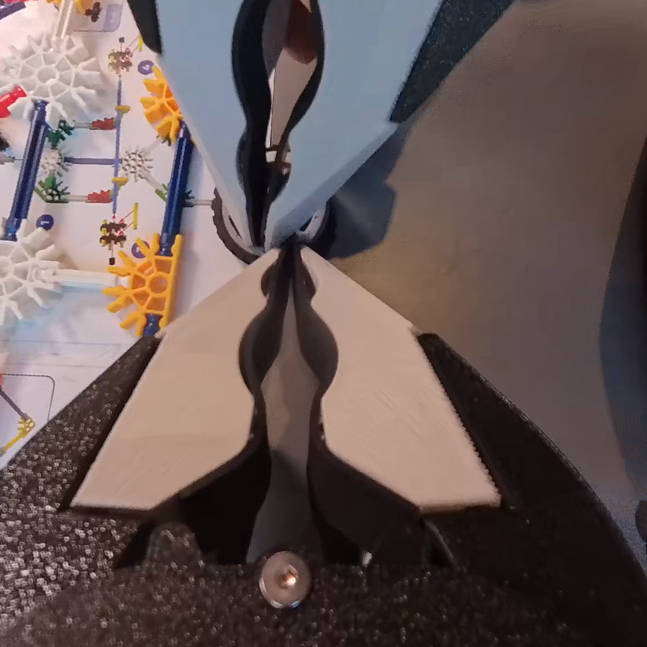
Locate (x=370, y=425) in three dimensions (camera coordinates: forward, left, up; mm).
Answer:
(78, -7, -17)

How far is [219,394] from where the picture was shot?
0.270ft

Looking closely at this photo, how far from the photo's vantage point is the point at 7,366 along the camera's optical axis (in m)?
0.149

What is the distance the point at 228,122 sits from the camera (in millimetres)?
108

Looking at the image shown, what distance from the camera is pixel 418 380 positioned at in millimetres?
88

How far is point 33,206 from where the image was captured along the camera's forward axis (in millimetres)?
159

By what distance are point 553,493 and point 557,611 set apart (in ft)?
0.055

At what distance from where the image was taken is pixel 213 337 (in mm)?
95

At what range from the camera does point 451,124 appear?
17.0 cm

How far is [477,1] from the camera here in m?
0.082

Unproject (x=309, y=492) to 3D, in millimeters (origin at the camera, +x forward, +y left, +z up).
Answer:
(146, 5, -54)

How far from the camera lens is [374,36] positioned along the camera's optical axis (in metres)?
0.089

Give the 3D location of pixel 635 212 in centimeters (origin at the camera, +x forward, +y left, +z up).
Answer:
(16.7, -11.3, 4.1)
